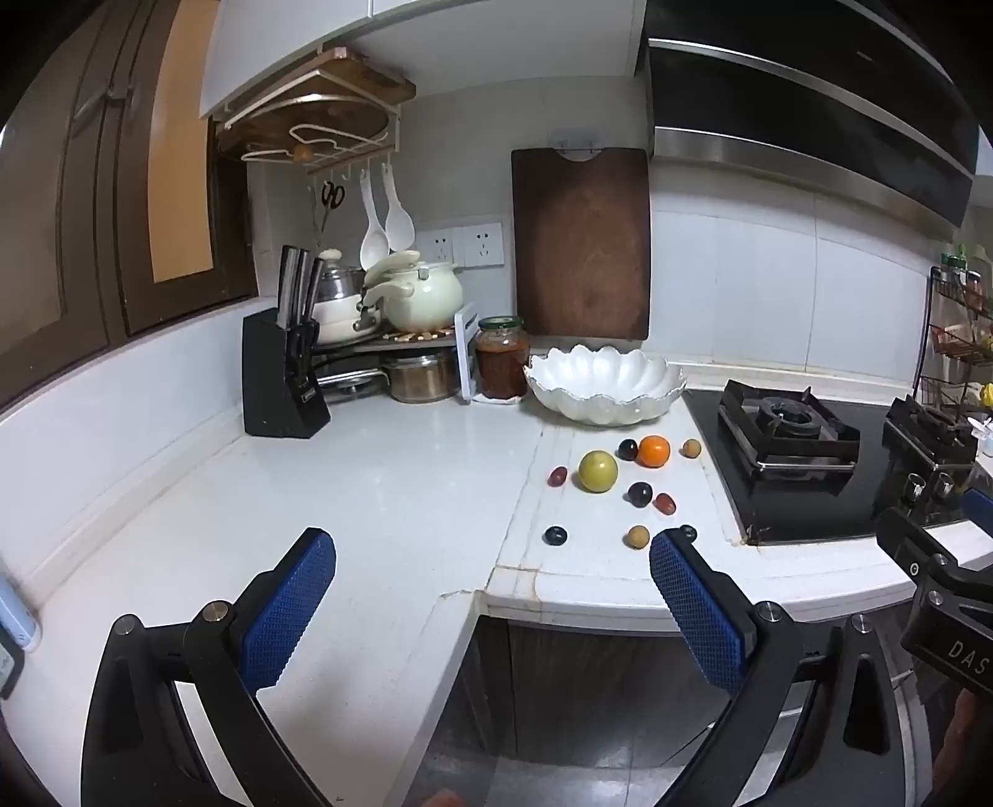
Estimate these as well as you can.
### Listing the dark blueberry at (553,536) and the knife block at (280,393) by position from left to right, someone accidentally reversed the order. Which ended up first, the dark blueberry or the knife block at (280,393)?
The dark blueberry.

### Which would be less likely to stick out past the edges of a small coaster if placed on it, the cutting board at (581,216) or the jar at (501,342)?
The jar.

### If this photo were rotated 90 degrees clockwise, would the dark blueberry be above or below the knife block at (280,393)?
Below.

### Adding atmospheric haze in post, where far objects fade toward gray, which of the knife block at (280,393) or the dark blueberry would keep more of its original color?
The dark blueberry.

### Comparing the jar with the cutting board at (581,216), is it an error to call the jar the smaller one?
No.

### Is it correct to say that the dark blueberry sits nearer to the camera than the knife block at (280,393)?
Yes.

